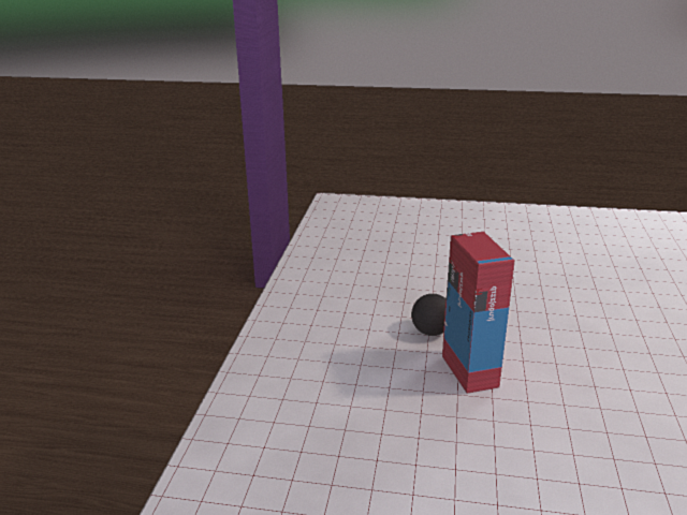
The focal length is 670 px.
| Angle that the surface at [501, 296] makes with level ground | 90° |
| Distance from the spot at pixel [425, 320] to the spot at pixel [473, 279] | 0.110 m |
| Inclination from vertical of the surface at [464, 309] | 0° |
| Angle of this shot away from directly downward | 63° |
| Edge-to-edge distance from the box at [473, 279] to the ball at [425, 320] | 0.020 m |
